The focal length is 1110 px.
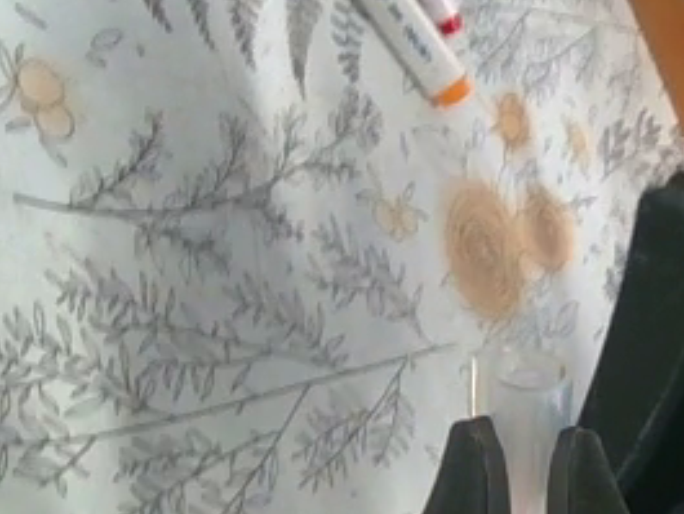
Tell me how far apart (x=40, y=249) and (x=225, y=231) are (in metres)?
0.049

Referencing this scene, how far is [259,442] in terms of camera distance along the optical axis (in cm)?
25.7

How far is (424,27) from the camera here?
32.7 cm

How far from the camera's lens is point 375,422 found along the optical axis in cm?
28.9

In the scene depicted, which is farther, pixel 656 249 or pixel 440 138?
pixel 440 138

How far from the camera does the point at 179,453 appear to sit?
0.787ft

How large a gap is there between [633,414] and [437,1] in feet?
0.636

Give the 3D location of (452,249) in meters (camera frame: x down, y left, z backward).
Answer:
(-0.002, -0.034, -0.333)

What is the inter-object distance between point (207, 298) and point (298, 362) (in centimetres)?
3.0

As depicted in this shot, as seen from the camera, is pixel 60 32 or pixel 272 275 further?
pixel 272 275

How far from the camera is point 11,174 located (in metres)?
0.227

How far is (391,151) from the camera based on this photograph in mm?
320

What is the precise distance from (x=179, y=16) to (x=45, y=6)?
3.7cm

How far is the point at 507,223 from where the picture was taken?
36.0 centimetres

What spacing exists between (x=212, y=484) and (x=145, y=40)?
9.9 centimetres

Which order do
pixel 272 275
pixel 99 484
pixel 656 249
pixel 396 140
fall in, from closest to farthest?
pixel 656 249 < pixel 99 484 < pixel 272 275 < pixel 396 140

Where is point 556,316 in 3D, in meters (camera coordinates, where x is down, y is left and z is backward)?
(0.020, -0.073, -0.370)

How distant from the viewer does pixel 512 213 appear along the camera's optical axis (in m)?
0.363

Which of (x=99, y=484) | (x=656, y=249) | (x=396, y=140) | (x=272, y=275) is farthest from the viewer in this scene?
(x=396, y=140)

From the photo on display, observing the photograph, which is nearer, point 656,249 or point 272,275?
point 656,249

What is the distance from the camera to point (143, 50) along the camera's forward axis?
25.9cm

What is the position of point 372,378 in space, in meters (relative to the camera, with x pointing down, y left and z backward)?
(0.032, -0.009, -0.292)

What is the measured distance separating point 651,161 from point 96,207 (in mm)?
285
